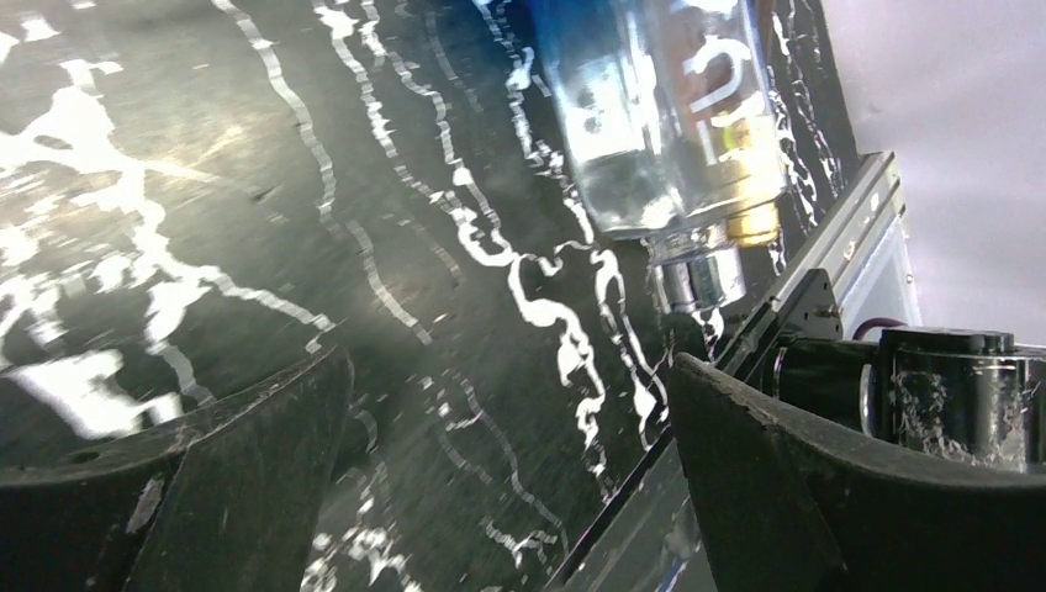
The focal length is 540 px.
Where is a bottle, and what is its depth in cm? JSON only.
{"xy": [655, 67], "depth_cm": 18.0}
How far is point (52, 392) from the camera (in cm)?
13.8
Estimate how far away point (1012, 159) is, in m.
0.438
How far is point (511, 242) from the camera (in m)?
0.231
